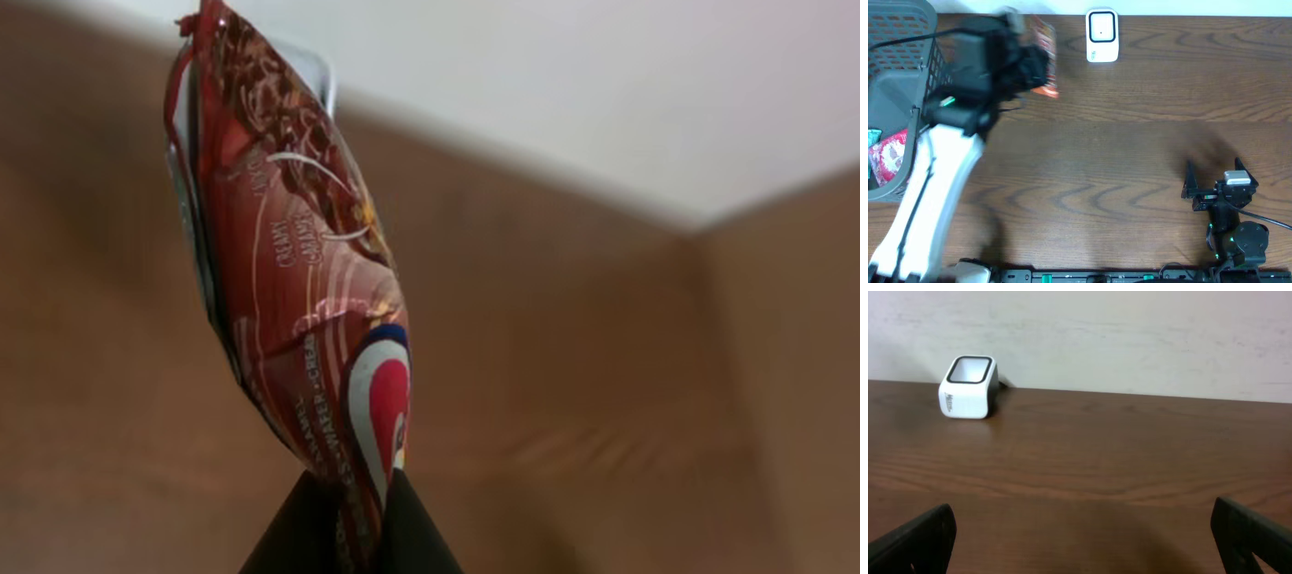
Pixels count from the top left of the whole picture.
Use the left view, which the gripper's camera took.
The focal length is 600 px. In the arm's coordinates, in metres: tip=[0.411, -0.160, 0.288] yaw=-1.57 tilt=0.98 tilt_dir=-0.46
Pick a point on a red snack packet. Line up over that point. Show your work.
Red snack packet: pixel (295, 271)
Spot straight below the gripper: (40, 514)
Offset right in the picture ≈ -0.019 m (measured parallel to the ground, though from here the point appears right of the landing spot)
Offset up in the picture ≈ 0.029 m
Picture right, in the arm's axes = (cos(yaw), sin(yaw)) = (cos(-1.57), sin(-1.57)) = (0.001, -1.000)
Picture up, in the arm's axes = (-sin(yaw), cos(yaw)) = (1.000, 0.001)
Move = offset right × picture right + offset up × picture up = -0.019 × (0.001, -1.000) + 0.029 × (1.000, 0.001) = (0.029, 0.019) m
New position = tip + move = (0.411, -0.160) + (0.029, 0.019) = (0.440, -0.141) m
Length of the move = √(0.029² + 0.019²) = 0.035 m
Lined up before moving (within 0.02 m)? 0.035 ≥ 0.02, so no
